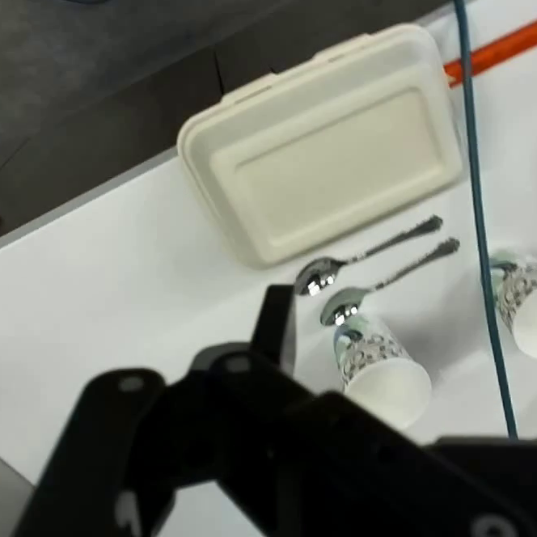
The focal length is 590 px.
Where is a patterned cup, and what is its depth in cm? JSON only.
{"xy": [386, 380], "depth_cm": 55.5}
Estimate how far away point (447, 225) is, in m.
0.626
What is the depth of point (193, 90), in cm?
83.9
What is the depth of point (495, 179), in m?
0.613
